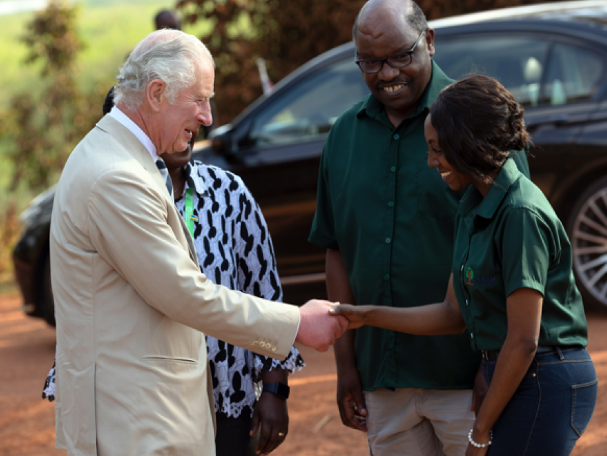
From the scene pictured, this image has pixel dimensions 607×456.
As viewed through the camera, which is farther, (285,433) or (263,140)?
(263,140)

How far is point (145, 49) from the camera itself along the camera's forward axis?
5232mm

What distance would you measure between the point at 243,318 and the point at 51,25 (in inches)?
1132

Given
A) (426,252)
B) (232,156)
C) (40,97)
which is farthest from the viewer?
(40,97)

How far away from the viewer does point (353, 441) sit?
400 inches

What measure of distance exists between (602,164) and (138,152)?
7227mm

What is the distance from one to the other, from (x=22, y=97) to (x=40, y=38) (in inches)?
99.2

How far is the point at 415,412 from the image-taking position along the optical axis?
6.15m

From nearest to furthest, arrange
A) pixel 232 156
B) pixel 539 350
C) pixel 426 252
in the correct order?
1. pixel 539 350
2. pixel 426 252
3. pixel 232 156

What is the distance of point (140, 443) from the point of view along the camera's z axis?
4.99m

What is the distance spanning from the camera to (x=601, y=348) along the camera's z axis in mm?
11052

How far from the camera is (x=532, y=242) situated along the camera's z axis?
4.82 metres

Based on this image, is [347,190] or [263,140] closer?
[347,190]

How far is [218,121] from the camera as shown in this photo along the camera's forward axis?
23.0 m

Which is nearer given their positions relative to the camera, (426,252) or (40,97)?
(426,252)

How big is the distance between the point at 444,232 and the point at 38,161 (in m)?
29.9

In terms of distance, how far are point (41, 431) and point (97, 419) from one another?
259 inches

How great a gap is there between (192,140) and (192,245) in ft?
2.09

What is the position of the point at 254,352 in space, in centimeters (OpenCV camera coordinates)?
(-16, 40, 618)

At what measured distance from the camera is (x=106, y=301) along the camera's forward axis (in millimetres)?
5003

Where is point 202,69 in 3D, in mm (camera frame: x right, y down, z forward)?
(-278, -435, 5277)

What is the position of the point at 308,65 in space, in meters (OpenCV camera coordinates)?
(0.03, -1.15, 13.70)

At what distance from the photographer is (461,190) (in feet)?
19.2
